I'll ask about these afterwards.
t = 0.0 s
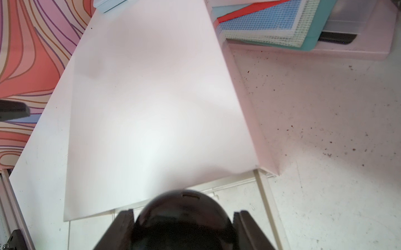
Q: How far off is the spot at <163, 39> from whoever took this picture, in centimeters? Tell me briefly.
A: Approximately 14.7 centimetres.
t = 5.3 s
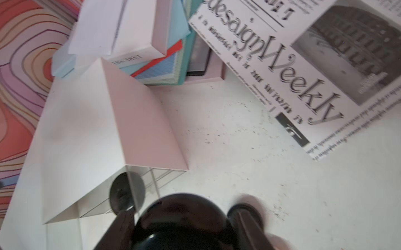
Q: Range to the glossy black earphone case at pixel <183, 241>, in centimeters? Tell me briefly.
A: Maybe 7.5 centimetres.
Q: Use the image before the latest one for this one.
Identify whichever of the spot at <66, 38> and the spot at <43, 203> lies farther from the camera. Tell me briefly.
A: The spot at <66, 38> is further away.
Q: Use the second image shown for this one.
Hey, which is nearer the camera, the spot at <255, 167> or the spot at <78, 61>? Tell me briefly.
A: Should be the spot at <255, 167>.
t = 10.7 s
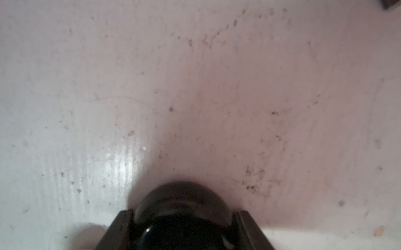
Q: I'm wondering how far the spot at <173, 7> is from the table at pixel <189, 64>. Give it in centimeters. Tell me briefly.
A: About 2.0 centimetres apart.
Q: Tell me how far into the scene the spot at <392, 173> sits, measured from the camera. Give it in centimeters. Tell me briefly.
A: 9.3 centimetres, roughly.
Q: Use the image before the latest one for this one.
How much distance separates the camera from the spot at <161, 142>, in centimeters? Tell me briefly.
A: Somewhere near 29.5 centimetres.
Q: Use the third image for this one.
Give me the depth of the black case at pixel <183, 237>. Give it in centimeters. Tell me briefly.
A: 7.6 centimetres or so.
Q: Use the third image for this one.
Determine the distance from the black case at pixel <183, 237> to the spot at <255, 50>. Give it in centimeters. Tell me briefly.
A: About 7.5 centimetres, straight-line.
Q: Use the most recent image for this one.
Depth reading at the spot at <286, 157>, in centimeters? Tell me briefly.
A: Somewhere near 9.0 centimetres.
